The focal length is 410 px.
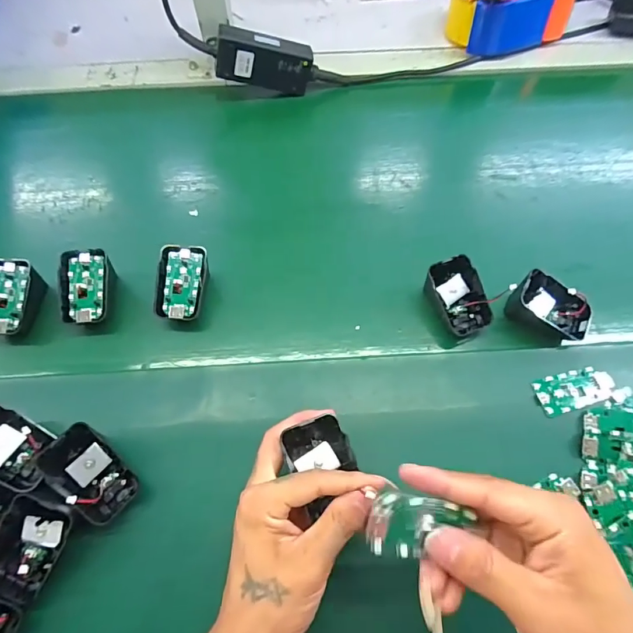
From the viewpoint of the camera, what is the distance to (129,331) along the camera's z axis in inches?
15.69

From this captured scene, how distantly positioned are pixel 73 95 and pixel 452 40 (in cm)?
52.8

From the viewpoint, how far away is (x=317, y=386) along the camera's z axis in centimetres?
35.8

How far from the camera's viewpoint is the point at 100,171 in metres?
0.49

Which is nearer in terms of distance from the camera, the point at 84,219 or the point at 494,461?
the point at 494,461

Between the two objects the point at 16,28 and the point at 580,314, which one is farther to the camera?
the point at 16,28

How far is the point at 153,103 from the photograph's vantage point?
1.778 ft

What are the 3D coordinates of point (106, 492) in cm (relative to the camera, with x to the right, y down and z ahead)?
(-15.8, 13.3, 31.1)

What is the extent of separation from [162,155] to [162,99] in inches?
3.68

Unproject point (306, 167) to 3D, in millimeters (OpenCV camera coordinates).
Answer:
(-13, -196, 545)

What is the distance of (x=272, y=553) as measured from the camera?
236 millimetres

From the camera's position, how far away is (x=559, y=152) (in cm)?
48.9

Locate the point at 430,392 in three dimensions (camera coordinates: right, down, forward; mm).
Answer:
(97, 64, 350)

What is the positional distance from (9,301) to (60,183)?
176 millimetres

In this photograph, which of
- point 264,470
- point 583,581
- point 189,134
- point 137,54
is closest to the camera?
point 583,581

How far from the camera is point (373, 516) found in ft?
0.70

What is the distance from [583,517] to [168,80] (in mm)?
641

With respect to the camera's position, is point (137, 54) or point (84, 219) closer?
point (84, 219)

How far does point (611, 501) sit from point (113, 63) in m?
0.76

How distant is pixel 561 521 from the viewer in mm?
204

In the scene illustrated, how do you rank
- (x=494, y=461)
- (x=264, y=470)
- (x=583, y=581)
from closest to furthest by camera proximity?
(x=583, y=581) → (x=264, y=470) → (x=494, y=461)

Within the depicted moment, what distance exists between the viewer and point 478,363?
0.37 meters

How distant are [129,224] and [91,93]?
0.23m
